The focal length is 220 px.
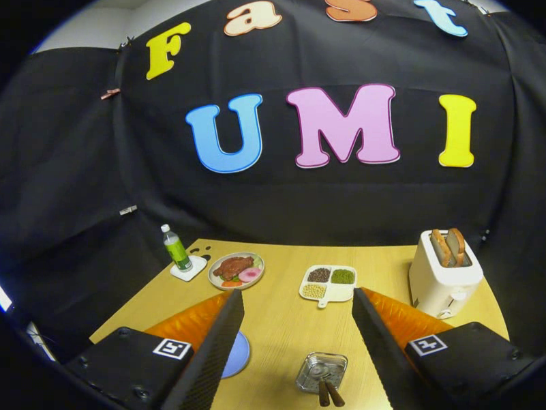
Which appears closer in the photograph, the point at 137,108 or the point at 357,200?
the point at 357,200

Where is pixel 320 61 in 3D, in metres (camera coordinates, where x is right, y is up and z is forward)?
(0.147, 0.590, 0.627)

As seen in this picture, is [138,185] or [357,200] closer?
[357,200]

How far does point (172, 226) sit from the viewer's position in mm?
1167

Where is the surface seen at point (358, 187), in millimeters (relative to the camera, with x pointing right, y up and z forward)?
(314, 73, 778)

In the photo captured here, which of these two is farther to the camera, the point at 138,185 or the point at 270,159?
the point at 138,185

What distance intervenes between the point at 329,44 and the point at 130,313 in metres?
1.312

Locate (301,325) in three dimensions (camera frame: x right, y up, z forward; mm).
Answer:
(62, -346, 481)

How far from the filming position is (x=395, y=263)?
625mm

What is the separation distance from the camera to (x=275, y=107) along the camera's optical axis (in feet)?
2.453

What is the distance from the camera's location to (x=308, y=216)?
0.888 m

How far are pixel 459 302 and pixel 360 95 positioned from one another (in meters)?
0.761

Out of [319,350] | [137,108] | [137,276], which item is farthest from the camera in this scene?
[137,276]

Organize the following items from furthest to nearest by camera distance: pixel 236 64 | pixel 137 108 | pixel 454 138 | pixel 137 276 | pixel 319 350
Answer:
pixel 137 276 > pixel 137 108 > pixel 236 64 > pixel 454 138 > pixel 319 350

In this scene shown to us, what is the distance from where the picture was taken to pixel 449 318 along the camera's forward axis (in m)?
0.342

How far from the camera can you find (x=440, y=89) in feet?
1.734

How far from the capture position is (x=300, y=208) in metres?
0.882

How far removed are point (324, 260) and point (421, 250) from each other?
14.25 inches

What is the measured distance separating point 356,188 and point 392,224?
0.230m

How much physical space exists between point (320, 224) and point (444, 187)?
536 millimetres

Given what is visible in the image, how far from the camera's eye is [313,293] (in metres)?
0.579

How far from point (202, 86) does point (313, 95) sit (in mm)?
472

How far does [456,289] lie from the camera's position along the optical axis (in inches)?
11.74
